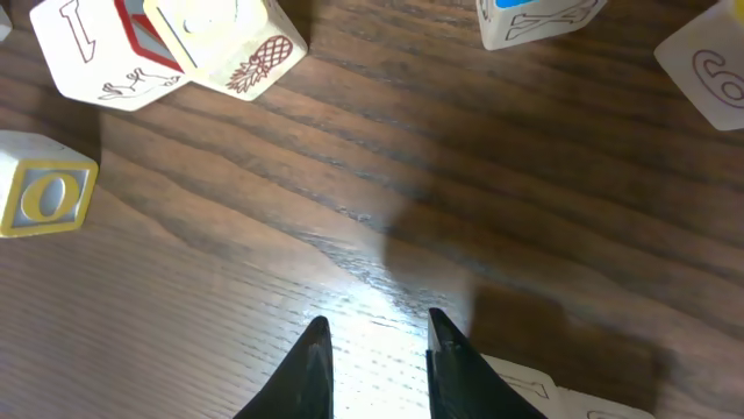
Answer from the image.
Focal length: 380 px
<question>Quick one: gripper-relative move to the cube at pixel x=114, y=69, all three components? Answer in millimeters. Positive means left and up and forward.</question>
<answer>[77, 62, 47]</answer>
<question>Quick one: gripper-relative move to the plain wooden block at pixel x=699, y=54, all three components? Answer in millimeters. Use signs: + is left and up and forward.</question>
<answer>[-82, 67, 29]</answer>
